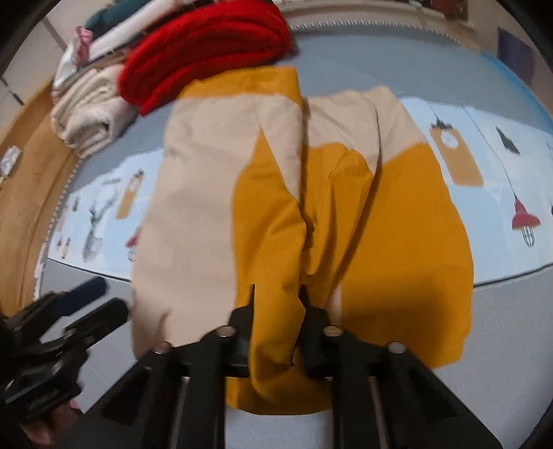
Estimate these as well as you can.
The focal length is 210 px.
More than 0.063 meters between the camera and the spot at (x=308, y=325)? yes
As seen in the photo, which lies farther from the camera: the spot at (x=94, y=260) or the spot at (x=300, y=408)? the spot at (x=94, y=260)
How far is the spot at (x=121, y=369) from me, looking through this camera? approximately 0.216 meters
